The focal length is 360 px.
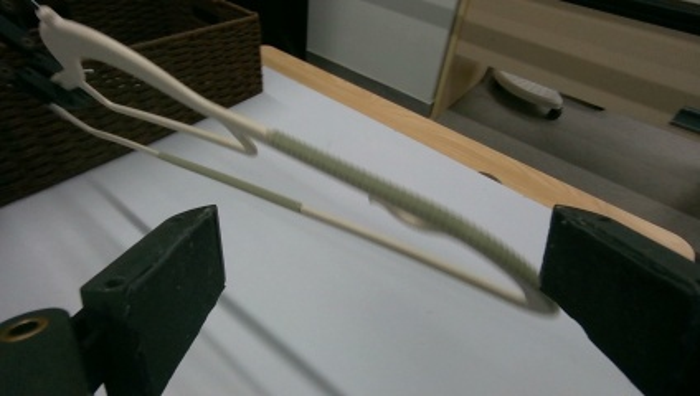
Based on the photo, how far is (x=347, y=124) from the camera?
534 millimetres

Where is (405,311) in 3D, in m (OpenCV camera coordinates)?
(0.051, 0.104, 0.328)

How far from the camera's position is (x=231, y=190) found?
421mm

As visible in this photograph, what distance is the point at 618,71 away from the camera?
115.4 cm

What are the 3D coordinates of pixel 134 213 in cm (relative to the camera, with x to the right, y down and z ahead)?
(-23.2, 1.7, 38.5)

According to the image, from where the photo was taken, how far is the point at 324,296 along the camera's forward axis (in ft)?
1.09

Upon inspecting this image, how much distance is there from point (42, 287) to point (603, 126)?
2.09 m

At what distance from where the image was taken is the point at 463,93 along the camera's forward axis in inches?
71.09

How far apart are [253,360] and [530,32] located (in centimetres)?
139.3

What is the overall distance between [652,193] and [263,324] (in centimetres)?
166.5

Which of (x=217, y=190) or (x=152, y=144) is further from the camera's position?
(x=152, y=144)

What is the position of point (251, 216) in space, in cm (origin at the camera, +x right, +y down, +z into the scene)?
(-10.7, 2.1, 39.3)

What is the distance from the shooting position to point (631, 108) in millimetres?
1185

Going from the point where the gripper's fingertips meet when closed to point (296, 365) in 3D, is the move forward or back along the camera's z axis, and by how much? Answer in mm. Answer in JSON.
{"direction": "forward", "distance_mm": 175}

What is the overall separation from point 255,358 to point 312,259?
10.6cm

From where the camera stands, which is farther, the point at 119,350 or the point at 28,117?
the point at 28,117

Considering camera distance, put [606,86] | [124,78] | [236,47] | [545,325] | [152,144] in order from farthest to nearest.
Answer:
1. [606,86]
2. [236,47]
3. [152,144]
4. [124,78]
5. [545,325]

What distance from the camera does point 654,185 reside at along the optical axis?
56.03 inches

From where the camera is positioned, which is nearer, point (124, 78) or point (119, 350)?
point (119, 350)

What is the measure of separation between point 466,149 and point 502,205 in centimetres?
13.5

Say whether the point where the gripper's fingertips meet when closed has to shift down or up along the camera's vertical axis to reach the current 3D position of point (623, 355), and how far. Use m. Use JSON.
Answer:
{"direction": "down", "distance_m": 0.025}

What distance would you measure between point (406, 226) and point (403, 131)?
21.5cm

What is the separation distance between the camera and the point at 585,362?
0.31 m

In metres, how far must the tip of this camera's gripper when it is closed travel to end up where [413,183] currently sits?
0.35

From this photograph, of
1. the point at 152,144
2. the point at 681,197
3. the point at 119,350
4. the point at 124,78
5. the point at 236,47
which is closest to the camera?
the point at 119,350

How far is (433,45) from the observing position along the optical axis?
146.3cm

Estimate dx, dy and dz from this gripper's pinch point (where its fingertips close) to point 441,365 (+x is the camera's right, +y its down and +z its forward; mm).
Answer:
(68, 132, 183)
